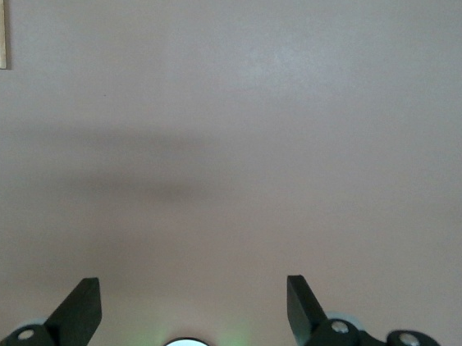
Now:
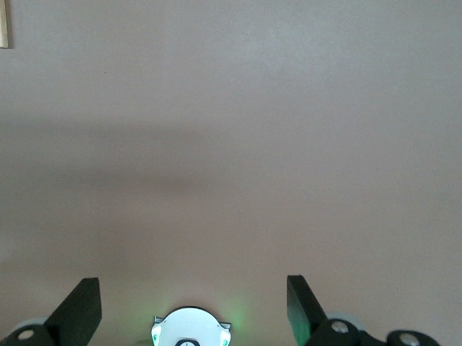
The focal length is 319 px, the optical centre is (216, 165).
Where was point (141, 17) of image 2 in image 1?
[143, 40]
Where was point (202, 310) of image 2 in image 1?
[199, 342]
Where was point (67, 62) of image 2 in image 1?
[66, 84]
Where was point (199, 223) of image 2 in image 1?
[199, 250]
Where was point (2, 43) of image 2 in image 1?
[0, 64]
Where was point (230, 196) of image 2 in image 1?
[230, 223]
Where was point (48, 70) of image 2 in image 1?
[47, 92]
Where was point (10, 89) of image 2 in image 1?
[6, 110]
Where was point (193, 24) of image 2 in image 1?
[196, 48]
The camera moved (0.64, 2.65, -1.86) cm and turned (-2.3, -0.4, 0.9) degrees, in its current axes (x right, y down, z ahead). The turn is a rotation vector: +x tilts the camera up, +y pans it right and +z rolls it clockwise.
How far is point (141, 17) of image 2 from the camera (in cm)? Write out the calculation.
Match in image 1: (143, 40)
Lens distortion: small
Without the rotation = (143, 40) rotated by (2.3, 0.4, -0.9) degrees = (142, 26)
Disparity in y = 26 - 17 = 9 px, too small to triangulate
Estimated depth ≈ 57.9 cm
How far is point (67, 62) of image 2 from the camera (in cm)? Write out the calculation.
Match in image 1: (66, 84)
Lens distortion: small
Without the rotation = (66, 84) rotated by (2.3, 0.4, -0.9) degrees = (66, 73)
Disparity in y = 73 - 62 = 11 px
Pixels from centre = 73 - 165 = -92 px
Depth = (focal length · move down - pixels from centre · move ahead) / disparity = (319 · 2.65 - (-92) · (-1.86)) / 11 = (845.35 - 171.12) / 11 = 674.23 / 11 = 61.3 cm
